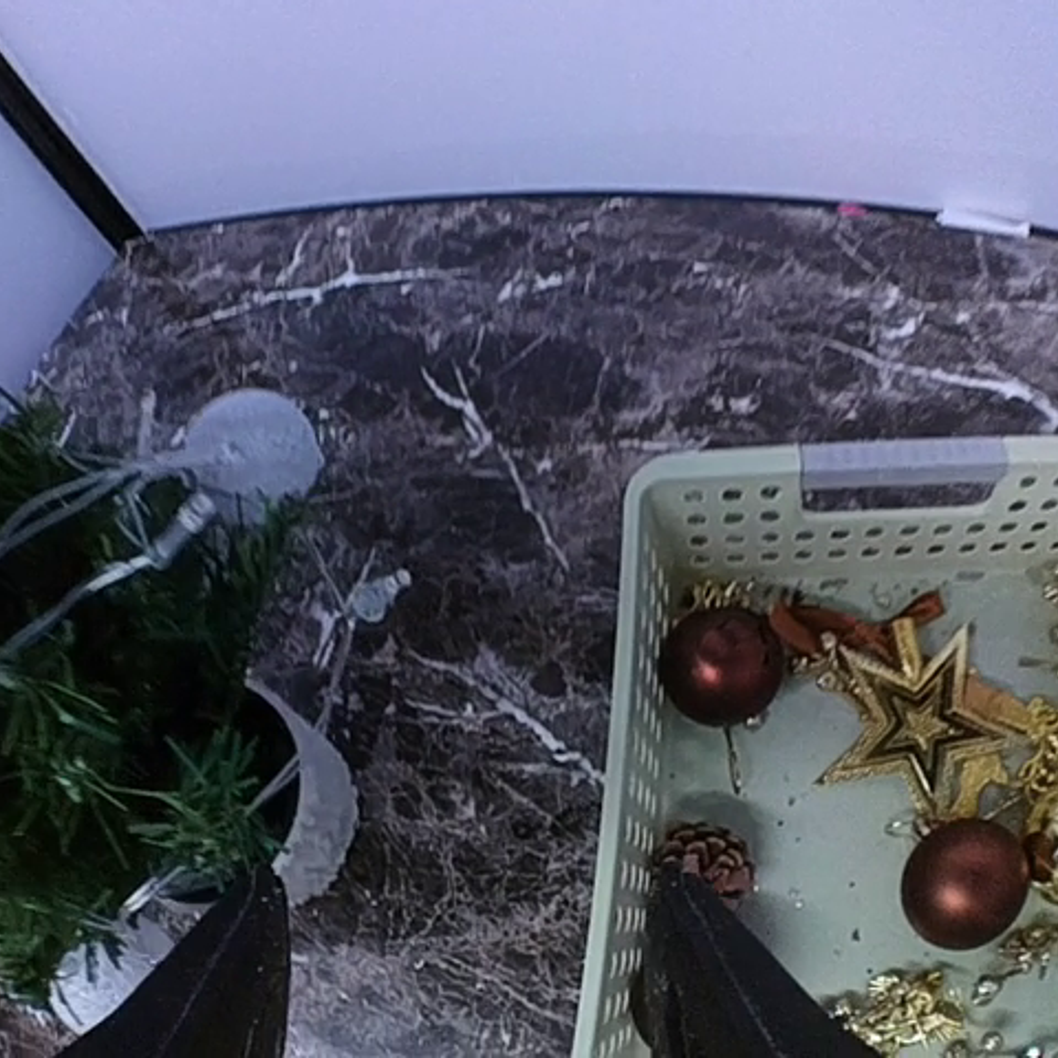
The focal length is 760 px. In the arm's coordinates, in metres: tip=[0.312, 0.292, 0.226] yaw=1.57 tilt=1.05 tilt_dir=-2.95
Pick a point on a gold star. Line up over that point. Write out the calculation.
Gold star: pixel (922, 728)
Spot straight below the gripper: (609, 934)
Gap right in the picture ≈ 0.124 m
Gap up in the picture ≈ 0.064 m
Picture right, in the arm's axes = (cos(yaw), sin(yaw)) = (cos(1.57), sin(1.57)) = (0.001, 1.000)
Picture up, in the arm's axes = (-sin(yaw), cos(yaw)) = (-1.000, 0.001)
Move = gap right * picture right + gap up * picture up = 0.124 * (0.001, 1.000) + 0.064 * (-1.000, 0.001) = (-0.064, 0.124) m
Target = tip + move = (0.312, 0.292) + (-0.064, 0.124) = (0.248, 0.416) m
Length of the move = sqrt((-0.064)^2 + 0.124^2) = 0.140 m
Lined up already (within 0.02 m)? 0.140 >= 0.02, so no
